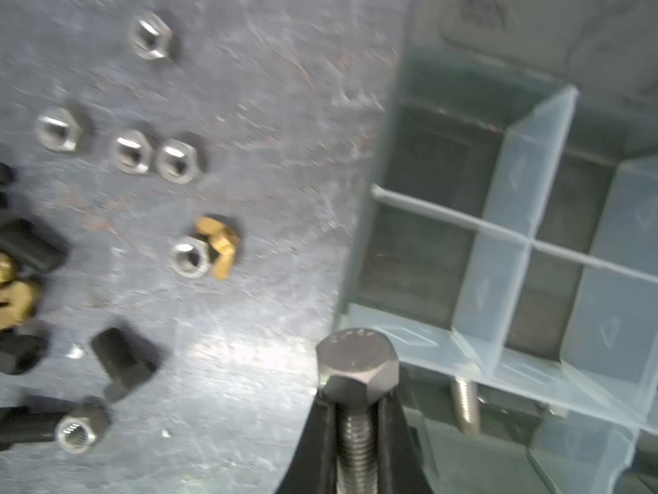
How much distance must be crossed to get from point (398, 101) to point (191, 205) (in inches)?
5.76

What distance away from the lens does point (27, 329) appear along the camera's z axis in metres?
0.210

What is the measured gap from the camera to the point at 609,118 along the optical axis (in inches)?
4.93

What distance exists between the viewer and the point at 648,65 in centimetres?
15.2

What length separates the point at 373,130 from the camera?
17.3 cm

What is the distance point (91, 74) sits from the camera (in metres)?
0.187

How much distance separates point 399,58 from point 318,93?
0.054 meters

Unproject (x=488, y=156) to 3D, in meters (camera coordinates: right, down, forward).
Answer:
(0.099, -0.052, 0.165)

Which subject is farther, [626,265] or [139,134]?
[139,134]

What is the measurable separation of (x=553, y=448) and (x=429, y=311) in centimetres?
10.7

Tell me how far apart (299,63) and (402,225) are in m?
0.115

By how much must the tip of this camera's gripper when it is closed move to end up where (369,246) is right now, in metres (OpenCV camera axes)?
(0.014, -0.049, 0.084)

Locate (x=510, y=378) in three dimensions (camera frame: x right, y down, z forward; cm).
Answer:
(9.1, 6.1, 13.3)

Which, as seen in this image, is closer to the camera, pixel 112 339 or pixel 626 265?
pixel 626 265

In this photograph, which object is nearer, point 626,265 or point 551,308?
point 626,265

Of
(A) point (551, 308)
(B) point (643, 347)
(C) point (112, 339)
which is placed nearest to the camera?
(B) point (643, 347)

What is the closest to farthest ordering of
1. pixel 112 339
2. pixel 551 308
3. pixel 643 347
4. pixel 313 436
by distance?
pixel 313 436 < pixel 643 347 < pixel 551 308 < pixel 112 339

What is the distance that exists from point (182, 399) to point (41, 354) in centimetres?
9.8

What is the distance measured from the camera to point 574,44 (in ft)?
0.510

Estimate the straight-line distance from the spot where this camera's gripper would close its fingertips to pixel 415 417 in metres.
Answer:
0.109

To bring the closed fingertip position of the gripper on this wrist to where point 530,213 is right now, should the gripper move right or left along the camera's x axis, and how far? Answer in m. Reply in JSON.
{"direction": "right", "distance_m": 0.079}

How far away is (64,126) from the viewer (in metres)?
0.192

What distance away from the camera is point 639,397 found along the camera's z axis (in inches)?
4.76

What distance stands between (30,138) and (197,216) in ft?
0.387

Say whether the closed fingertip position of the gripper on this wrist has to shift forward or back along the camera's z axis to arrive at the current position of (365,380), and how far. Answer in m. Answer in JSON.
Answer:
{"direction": "back", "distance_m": 0.020}

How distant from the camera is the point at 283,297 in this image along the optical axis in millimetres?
190

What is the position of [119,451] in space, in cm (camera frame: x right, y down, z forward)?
(-14.7, 13.5, 21.3)
